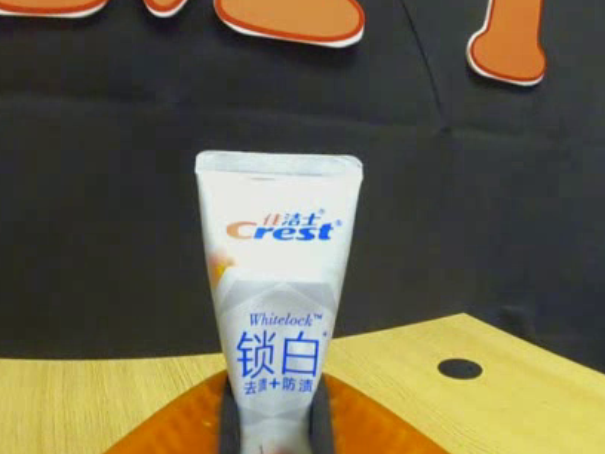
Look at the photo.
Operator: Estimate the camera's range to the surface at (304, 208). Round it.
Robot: Estimated at 11 cm.
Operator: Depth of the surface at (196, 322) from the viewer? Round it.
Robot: About 52 cm from the camera.
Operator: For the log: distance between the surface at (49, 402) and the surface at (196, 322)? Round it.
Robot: Roughly 20 cm.
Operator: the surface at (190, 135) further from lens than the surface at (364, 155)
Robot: nope
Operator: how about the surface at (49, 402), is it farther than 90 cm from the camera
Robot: nope
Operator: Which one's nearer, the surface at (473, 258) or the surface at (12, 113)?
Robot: The surface at (12, 113) is closer.
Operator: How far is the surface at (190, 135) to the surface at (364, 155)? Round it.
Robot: It comes to 21 cm.
